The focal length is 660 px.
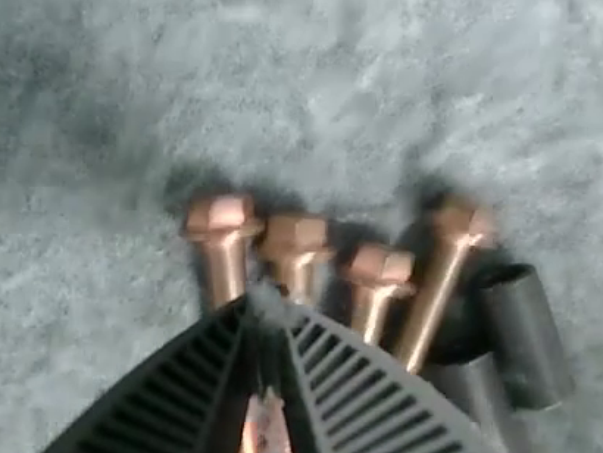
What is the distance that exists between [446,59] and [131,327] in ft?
0.342

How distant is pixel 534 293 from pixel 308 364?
0.257 feet

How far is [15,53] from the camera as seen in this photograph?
15.8cm

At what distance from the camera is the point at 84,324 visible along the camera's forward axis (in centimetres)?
16.1

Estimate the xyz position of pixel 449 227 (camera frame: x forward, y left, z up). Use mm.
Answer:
(160, -36, 0)

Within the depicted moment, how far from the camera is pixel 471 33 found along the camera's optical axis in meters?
0.171

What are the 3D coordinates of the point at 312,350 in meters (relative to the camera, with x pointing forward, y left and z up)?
(0.110, -0.002, -0.021)

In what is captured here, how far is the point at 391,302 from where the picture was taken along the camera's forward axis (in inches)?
6.49

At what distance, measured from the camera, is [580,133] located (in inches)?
6.89

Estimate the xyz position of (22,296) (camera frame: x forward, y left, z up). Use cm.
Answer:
(15.9, 6.6, -1.7)

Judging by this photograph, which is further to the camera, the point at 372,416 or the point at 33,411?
the point at 33,411

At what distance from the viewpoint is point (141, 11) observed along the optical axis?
0.528 ft

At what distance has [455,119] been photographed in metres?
0.171

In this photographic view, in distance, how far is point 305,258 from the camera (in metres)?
0.156

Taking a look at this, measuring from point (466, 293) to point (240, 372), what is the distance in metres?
0.080

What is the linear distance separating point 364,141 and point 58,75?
0.076 meters

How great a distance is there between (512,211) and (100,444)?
122 mm

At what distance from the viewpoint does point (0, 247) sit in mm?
158

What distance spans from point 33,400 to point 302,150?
0.088m

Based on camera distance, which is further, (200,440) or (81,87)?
(81,87)
